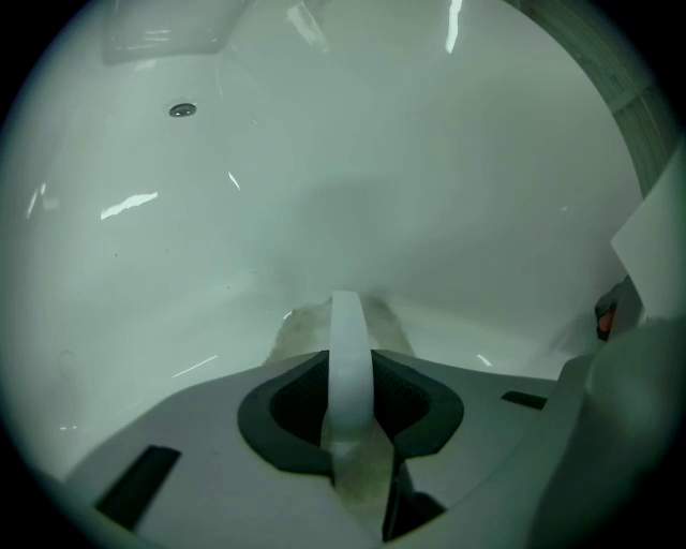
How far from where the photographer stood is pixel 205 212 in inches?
7.54

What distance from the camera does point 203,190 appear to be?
19.3 cm
